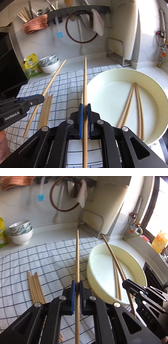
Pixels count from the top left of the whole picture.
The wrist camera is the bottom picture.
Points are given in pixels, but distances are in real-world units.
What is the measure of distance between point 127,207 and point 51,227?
1.873 feet

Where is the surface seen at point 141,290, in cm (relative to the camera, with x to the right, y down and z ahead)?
(10.8, 5.5, 10.9)

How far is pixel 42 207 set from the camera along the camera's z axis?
343 millimetres

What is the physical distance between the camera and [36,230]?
414 mm

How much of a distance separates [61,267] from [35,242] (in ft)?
0.759

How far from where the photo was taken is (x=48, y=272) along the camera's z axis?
26.2cm

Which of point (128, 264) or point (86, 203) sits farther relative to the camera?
point (86, 203)

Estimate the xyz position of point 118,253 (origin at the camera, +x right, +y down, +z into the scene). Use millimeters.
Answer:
(183, -37, 391)

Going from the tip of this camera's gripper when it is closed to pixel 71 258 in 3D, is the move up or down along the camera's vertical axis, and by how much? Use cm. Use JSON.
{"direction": "up", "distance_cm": 4.5}

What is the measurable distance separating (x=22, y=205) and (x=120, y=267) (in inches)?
24.06

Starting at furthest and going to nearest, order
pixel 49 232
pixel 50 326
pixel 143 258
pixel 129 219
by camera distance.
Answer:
pixel 143 258
pixel 129 219
pixel 49 232
pixel 50 326

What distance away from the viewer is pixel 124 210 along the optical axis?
0.426 meters

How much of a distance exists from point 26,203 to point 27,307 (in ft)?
1.592

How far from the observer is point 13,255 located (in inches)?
9.79

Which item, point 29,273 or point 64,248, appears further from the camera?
point 64,248

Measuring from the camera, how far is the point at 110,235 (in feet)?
1.770

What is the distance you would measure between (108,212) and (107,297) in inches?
17.69

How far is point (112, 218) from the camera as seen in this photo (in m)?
0.407

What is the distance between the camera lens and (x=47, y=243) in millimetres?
345

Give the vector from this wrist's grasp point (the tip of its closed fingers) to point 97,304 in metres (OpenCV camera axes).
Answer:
(0.025, 0.002, -0.063)

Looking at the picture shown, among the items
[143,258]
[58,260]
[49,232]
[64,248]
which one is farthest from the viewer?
[143,258]

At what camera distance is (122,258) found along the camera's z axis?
39.5cm

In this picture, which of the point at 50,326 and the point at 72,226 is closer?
the point at 50,326

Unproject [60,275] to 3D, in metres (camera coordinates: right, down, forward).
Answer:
(-0.085, 0.055, 0.270)

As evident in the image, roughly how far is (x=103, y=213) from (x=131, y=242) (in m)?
0.450

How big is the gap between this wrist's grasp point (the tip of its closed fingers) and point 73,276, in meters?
0.156

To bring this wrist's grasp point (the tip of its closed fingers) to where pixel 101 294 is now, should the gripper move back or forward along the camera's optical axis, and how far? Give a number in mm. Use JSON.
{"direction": "forward", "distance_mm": 80}
